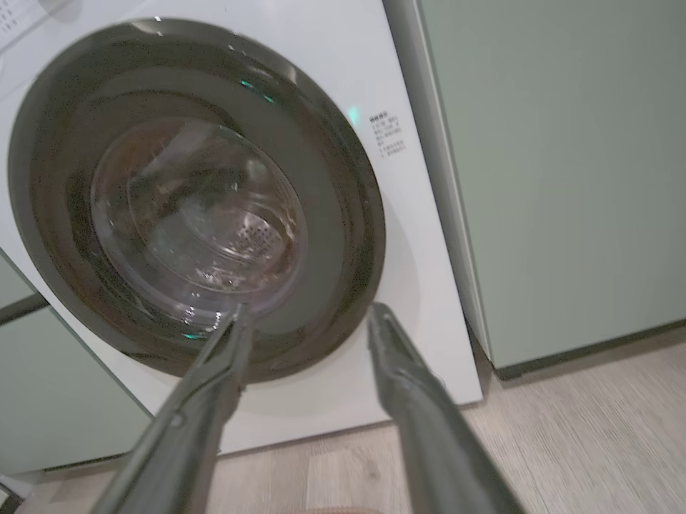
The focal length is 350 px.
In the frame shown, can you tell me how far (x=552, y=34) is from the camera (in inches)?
15.68

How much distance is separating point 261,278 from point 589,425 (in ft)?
1.87

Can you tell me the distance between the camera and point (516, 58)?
1.335 ft

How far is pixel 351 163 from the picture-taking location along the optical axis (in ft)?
1.31

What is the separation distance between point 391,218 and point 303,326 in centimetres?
20.3

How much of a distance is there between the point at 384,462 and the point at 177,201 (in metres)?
0.56

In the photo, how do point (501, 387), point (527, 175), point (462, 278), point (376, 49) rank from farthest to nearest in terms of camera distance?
1. point (501, 387)
2. point (462, 278)
3. point (527, 175)
4. point (376, 49)

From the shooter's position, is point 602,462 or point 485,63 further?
point 602,462

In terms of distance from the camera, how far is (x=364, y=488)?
0.61 meters

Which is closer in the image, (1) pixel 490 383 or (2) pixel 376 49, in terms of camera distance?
(2) pixel 376 49

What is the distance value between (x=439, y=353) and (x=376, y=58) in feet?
1.46

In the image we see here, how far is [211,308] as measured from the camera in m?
0.55

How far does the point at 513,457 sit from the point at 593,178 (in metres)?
0.43

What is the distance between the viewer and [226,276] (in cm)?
53.9

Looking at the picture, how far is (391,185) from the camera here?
45.1 cm

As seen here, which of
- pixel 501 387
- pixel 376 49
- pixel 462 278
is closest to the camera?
pixel 376 49

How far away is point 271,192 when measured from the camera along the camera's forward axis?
459mm

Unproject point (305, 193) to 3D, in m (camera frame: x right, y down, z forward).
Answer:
(-0.047, -0.079, 0.431)

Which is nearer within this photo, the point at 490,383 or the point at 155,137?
the point at 155,137

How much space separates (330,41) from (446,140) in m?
0.18

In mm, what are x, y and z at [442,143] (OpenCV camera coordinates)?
(121, -140, 447)

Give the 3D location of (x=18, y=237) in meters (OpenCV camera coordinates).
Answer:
(-0.478, -0.029, 0.463)

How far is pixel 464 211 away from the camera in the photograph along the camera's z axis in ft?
1.60
